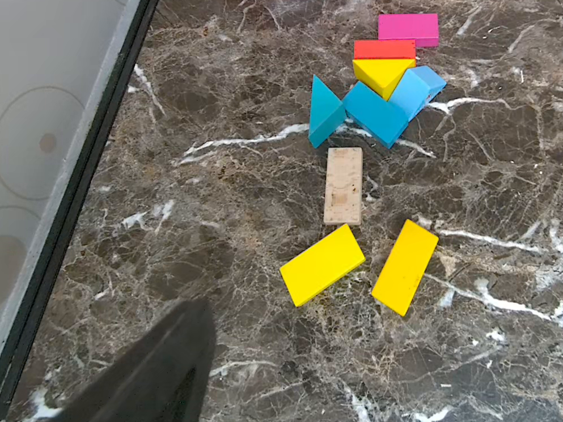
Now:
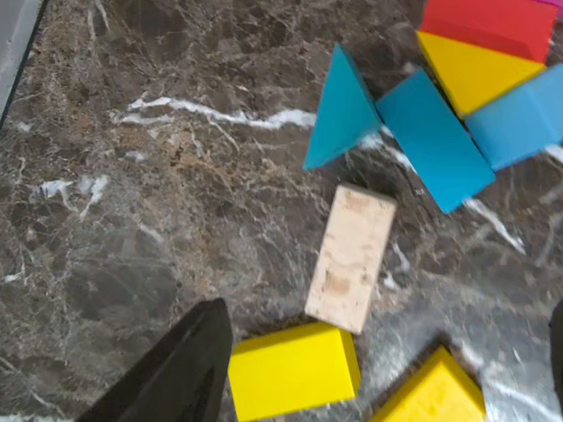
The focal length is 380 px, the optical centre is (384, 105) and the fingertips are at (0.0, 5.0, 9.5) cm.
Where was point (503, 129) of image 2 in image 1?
[406, 95]
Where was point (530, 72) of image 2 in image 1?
[409, 63]
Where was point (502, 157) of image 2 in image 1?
[410, 111]
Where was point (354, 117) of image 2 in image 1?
[332, 105]
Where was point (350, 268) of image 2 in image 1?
[345, 188]
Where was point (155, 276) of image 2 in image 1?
[216, 250]
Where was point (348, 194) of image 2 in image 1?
[335, 150]
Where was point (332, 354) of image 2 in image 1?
[345, 238]
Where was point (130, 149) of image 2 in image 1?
[188, 178]
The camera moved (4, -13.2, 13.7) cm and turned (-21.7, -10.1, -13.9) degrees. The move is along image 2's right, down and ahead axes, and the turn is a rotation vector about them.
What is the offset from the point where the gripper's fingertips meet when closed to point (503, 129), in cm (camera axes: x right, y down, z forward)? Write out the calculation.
In image 1: (406, 95)
Lens distortion: small
Corrected for the turn = (406, 95) rotated by (21.7, 10.1, 13.9) degrees = (501, -44)
Parallax in y = -44 - 129 = -173 px
Pixels from centre = -44 - 105 = -149 px
Depth = (focal length · move down - pixels from centre · move ahead) / parallax = (380 · (-13.2) - (-149) · 13.7) / (-173) = (-5016 - (-2041.3)) / (-173) = -2974.7 / (-173) = 17.2 cm
Right of the camera = (x - centre x) · depth / focal length = (503 - 384) · 17.2 / 380 = 5.4 cm
Down from the camera = (y - centre y) · depth / focal length = (129 - 105) · 17.2 / 380 = 1.1 cm
From the fingertips = (right, down, depth) - fingertips = (5.4, 1.1, 17.2) - (0.0, 5.0, 9.5) = (5.4, -3.9, 7.7) cm
Would closing now pinch that exact spot? no
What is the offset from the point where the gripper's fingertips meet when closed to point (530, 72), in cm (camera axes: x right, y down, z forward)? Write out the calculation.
In image 1: (409, 63)
Lens distortion: small
Corrected for the turn = (409, 63) rotated by (21.7, 10.1, 13.9) degrees = (516, -82)
Parallax in y = -82 - 72 = -154 px
Pixels from centre = -82 - 105 = -187 px
Depth = (focal length · move down - pixels from centre · move ahead) / parallax = (380 · (-13.2) - (-187) · 13.7) / (-154) = (-5016 - (-2561.9)) / (-154) = -2454.1 / (-154) = 15.9 cm
Right of the camera = (x - centre x) · depth / focal length = (530 - 384) · 15.9 / 380 = 6.1 cm
Down from the camera = (y - centre y) · depth / focal length = (72 - 105) · 15.9 / 380 = -1.4 cm
From the fingertips = (right, down, depth) - fingertips = (6.1, -1.4, 15.9) - (0.0, 5.0, 9.5) = (6.1, -6.4, 6.4) cm
Would closing now pinch that exact spot? no
